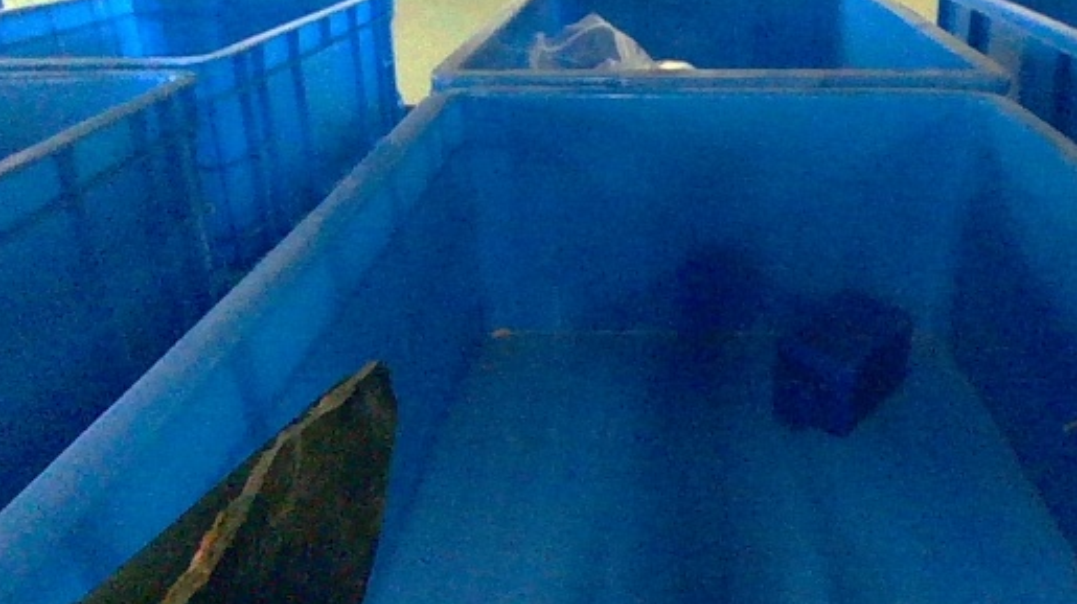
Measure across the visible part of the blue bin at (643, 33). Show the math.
Real size ≈ 34.1 cm
Edge pixels: (479, 33), (944, 33)
Size in the image = 944 − 479 = 465 px
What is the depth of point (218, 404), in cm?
22.2
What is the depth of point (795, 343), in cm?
44.1
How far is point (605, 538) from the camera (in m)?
0.382
